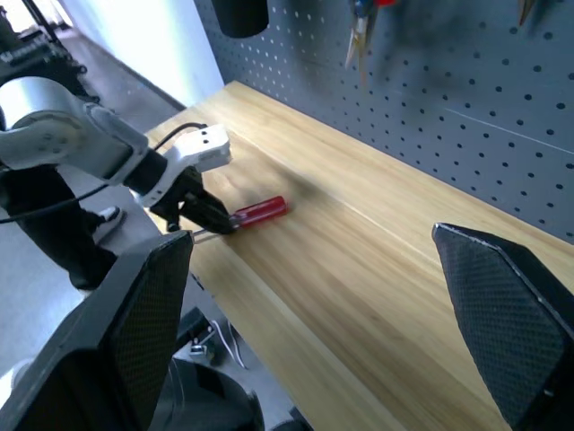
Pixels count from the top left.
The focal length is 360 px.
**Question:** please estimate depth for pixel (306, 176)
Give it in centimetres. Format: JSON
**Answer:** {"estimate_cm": 47.6}

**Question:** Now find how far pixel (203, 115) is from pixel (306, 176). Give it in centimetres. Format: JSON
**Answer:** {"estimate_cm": 28.1}

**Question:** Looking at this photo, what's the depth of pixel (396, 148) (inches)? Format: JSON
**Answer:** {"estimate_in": 18.3}

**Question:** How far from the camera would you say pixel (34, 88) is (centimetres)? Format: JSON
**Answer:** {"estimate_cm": 28.3}

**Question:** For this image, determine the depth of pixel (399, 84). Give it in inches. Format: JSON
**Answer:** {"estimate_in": 15.5}

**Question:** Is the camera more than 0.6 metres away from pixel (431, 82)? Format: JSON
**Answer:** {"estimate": false}

